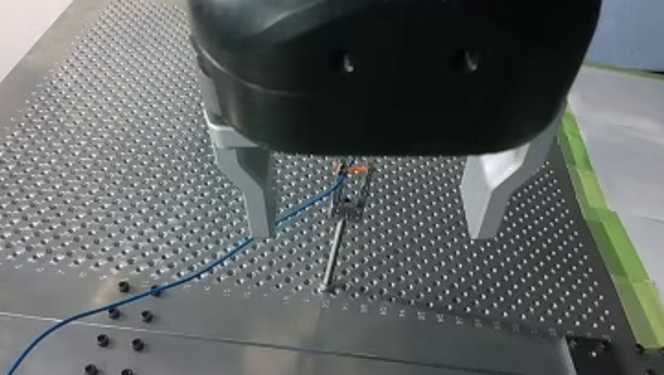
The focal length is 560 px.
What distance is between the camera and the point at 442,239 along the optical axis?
66.0 cm

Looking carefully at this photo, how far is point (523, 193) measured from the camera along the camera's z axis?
748mm

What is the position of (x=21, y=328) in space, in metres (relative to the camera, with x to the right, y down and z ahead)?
(-0.275, 0.125, 0.494)

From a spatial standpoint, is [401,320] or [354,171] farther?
[401,320]

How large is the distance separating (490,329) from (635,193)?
37.0 cm

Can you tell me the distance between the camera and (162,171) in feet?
2.21

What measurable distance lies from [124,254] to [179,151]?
17.6 centimetres

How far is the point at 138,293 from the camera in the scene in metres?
0.54

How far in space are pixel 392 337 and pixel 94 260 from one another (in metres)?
0.31

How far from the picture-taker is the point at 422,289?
23.58 inches

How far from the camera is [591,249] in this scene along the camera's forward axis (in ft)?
2.25

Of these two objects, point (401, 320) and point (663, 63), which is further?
point (663, 63)

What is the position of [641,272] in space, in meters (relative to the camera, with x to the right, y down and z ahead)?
(0.370, 0.102, 0.671)

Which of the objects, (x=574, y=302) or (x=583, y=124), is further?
(x=583, y=124)

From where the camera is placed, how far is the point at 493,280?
62.4 centimetres

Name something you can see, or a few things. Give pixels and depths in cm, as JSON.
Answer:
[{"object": "thin metal post", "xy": [335, 247], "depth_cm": 54.1}]

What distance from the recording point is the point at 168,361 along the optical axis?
0.49 metres

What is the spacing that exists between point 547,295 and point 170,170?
18.11 inches
